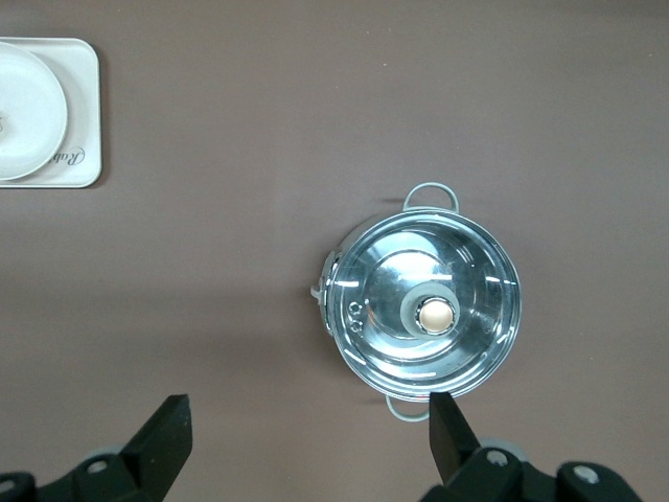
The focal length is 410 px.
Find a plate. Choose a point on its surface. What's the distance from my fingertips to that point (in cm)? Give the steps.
Where the fingertips would meet: at (310, 400), depth ~ 16.4 cm
Plate: at (33, 105), depth ~ 60.3 cm
Ahead = object depth - fingertip depth = 60.3 - 16.4 = 43.9 cm
Right of the fingertips ~ -44.5 cm
Down from the fingertips ~ -28.2 cm
Total distance = sqrt(ahead**2 + right**2 + down**2) = sqrt(43.9**2 + (-44.5)**2 + (-28.2)**2) = 68.6 cm
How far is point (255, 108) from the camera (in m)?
0.62
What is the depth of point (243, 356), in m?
0.64
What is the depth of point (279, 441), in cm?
64.4
